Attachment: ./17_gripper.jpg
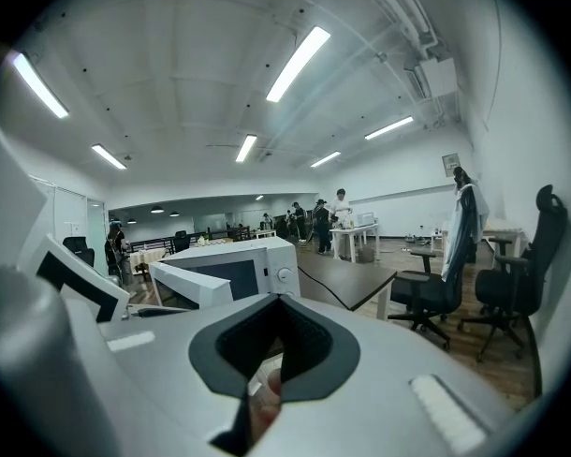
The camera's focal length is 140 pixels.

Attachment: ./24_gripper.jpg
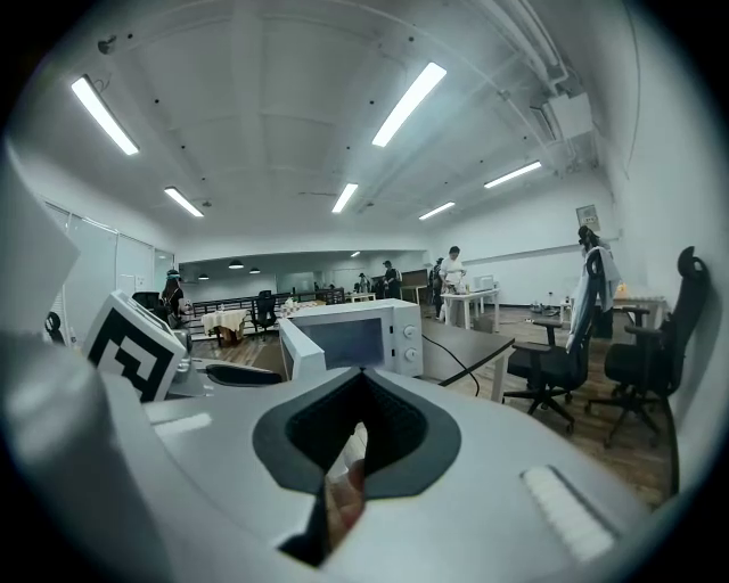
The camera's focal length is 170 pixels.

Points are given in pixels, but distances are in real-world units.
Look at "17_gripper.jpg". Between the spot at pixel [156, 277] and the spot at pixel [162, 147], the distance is 15.9 feet.
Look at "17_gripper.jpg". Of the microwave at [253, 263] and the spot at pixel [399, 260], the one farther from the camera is the spot at pixel [399, 260].
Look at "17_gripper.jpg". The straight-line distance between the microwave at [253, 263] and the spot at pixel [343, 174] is 19.2 feet.
